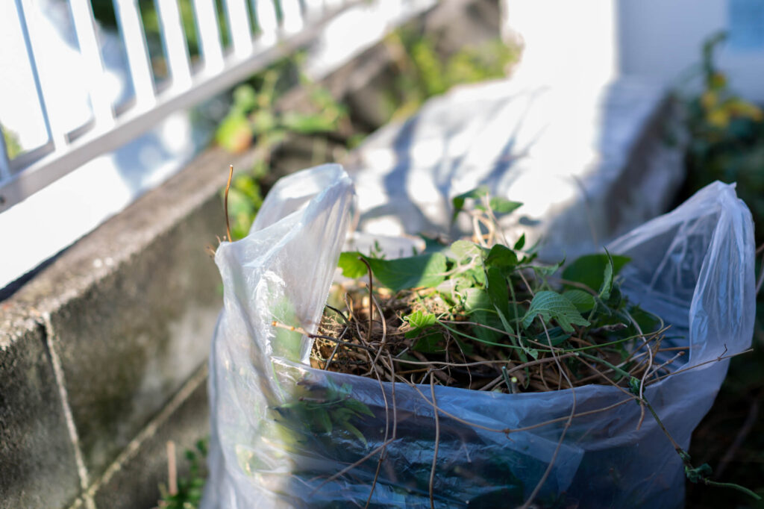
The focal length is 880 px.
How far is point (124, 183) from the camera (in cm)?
118.6
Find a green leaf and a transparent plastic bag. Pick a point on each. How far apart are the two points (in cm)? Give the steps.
Green leaf: at (409, 272), depth ≈ 80.7 cm
Transparent plastic bag: at (474, 428), depth ≈ 71.5 cm
Gap across the image ≈ 13.6 cm
Depth gap = 80.7 - 71.5 = 9.2 cm
Distance = sqrt(gap across the image^2 + depth gap^2) = sqrt(13.6^2 + 9.2^2) = 16.4 cm
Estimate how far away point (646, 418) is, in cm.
74.1
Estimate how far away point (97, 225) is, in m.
1.108
